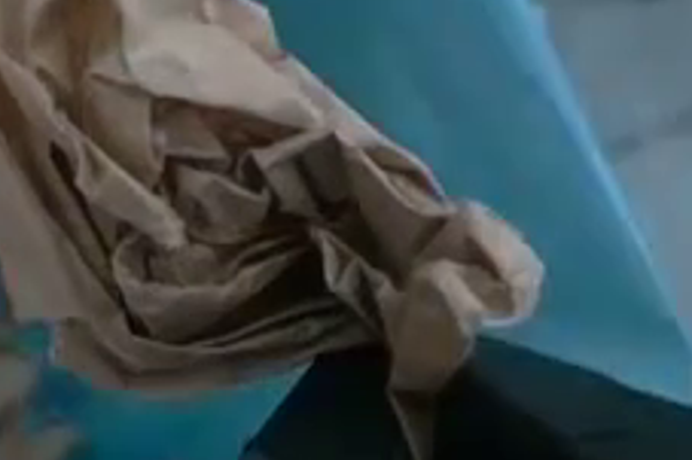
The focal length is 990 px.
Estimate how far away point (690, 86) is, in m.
2.258
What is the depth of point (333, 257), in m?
0.100
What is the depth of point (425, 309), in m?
0.090
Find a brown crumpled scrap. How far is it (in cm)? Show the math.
Position in the image: (181, 169)
Endpoints: (67, 367), (279, 47)
Span in pixels = sqrt((279 - 67)^2 + (367 - 47)^2) = 384 px
Actual span: about 4.2 cm
Depth = focal length * actual span / span in pixels = 990 * 4.2 / 384 = 10.8 cm
